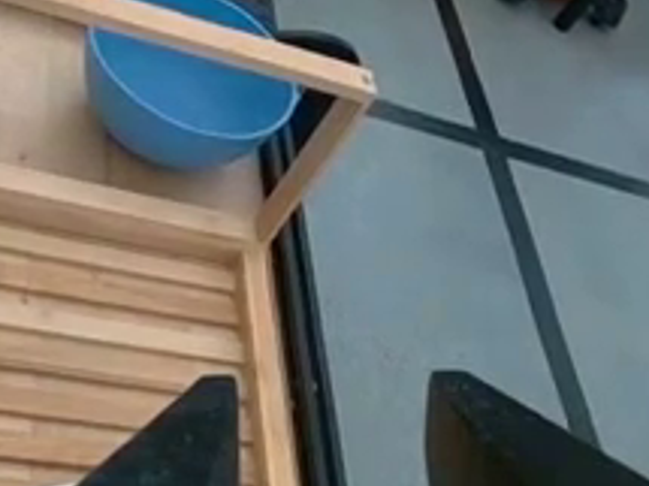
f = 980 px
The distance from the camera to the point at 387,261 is 204.9 cm.
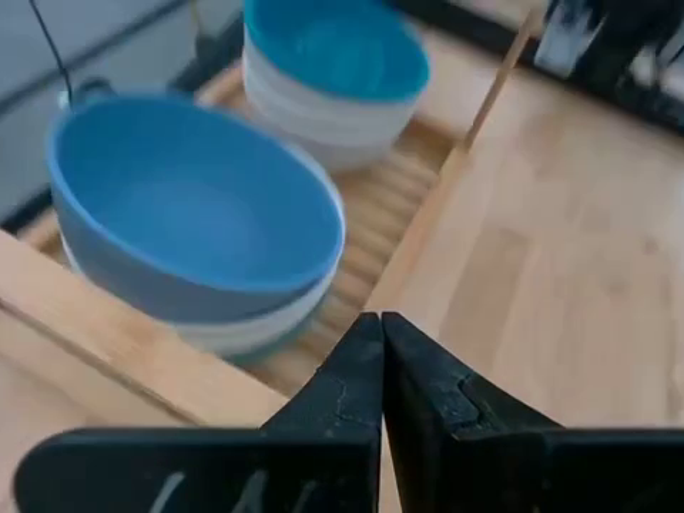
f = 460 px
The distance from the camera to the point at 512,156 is 50.9 cm.
